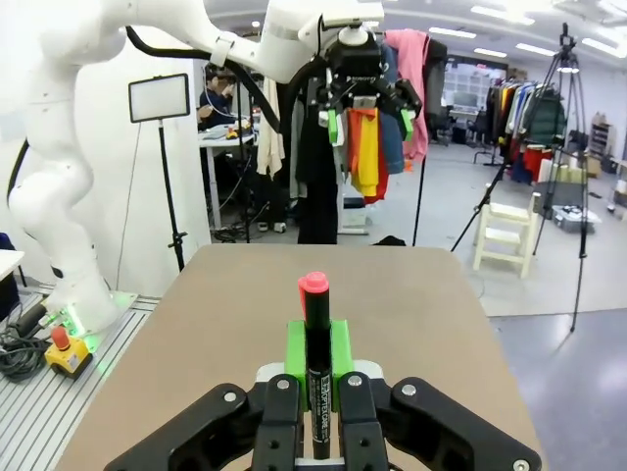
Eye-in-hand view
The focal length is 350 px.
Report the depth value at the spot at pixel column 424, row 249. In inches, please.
About 31.5 in.
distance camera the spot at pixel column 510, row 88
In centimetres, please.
425.6 cm.
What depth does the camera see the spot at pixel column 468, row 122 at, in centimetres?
It's roughly 563.0 cm from the lens.
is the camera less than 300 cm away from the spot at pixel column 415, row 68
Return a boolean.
true
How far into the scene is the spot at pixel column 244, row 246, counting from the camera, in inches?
32.6 in or so.
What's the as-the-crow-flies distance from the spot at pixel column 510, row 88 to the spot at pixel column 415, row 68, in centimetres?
I get 374.3 cm.
